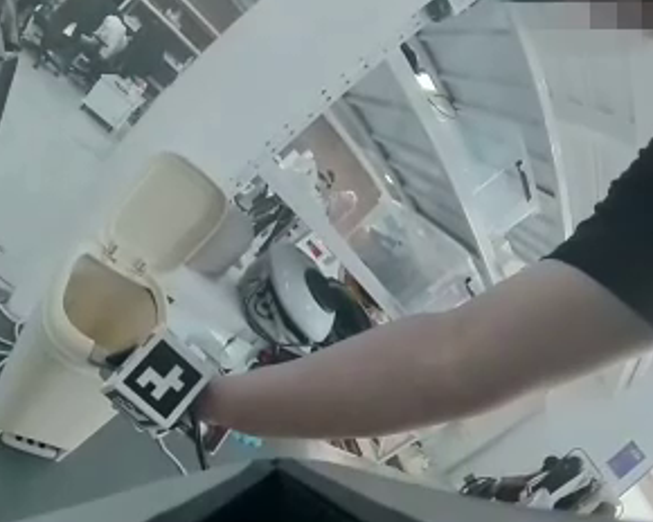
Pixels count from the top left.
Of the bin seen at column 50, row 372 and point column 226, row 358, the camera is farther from point column 226, row 358.
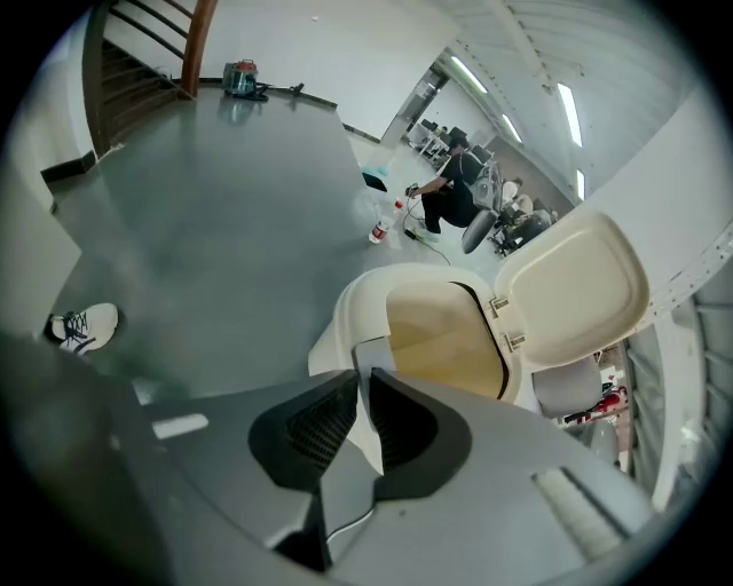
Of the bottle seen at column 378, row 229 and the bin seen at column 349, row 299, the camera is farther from the bottle.
